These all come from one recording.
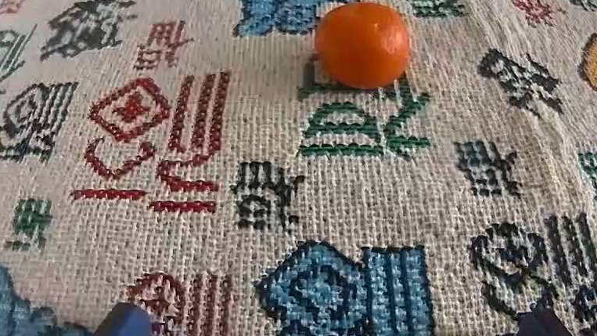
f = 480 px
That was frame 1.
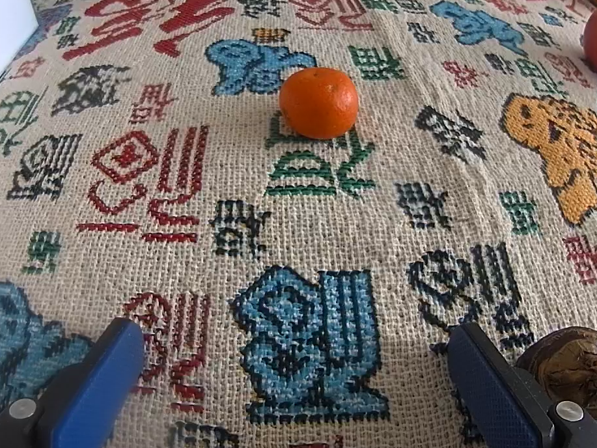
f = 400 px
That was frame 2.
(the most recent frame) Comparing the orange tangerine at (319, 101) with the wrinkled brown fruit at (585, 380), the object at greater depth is the orange tangerine.
